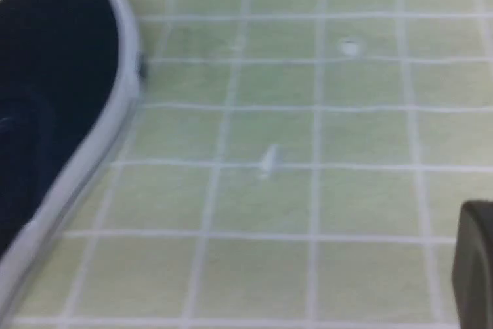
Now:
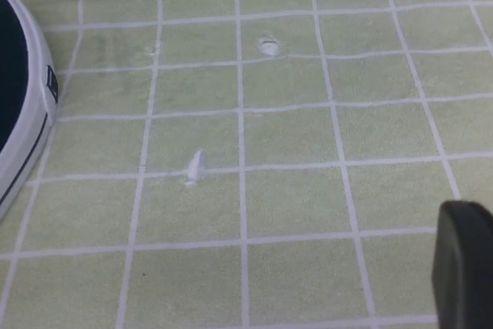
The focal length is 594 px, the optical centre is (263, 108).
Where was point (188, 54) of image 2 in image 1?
[269, 49]
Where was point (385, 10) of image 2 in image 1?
[472, 16]
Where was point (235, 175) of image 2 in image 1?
[309, 171]
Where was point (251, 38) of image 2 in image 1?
[333, 37]
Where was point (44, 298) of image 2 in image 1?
[123, 272]
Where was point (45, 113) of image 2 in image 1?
[132, 98]
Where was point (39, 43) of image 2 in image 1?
[134, 31]
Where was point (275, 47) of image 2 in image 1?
[356, 48]
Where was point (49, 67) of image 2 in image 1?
[140, 54]
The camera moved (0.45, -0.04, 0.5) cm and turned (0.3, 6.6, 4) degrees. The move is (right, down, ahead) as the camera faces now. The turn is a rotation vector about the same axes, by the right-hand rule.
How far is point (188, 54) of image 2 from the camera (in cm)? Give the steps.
Match in image 1: (269, 49)
Lens distortion: small
Corrected for the turn = (269, 49) rotated by (-0.3, -6.6, -4) degrees = (196, 54)
Parallax in x = 196 - 188 = 8 px, too small to triangulate
Estimated depth ~ 34.4 cm
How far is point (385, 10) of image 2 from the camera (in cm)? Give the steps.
Match in image 1: (472, 16)
Lens distortion: small
Corrected for the turn = (472, 16) rotated by (-0.3, -6.6, -4) degrees = (391, 11)
Parallax in x = 391 - 385 = 6 px, too small to triangulate
Estimated depth ~ 36.9 cm
